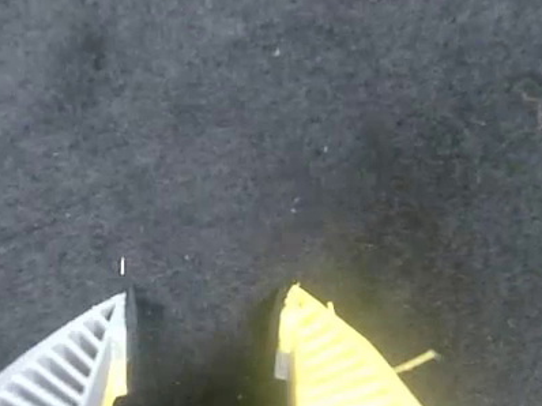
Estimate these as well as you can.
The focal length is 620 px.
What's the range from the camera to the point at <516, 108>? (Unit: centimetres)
~13.0 cm

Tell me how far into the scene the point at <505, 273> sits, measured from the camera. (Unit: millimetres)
~138 mm

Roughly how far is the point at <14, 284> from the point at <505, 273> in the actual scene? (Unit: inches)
~4.0 in

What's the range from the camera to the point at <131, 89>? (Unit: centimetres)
~11.2 cm

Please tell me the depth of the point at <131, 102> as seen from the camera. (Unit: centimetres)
~11.2 cm

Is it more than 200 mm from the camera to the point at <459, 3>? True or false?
false

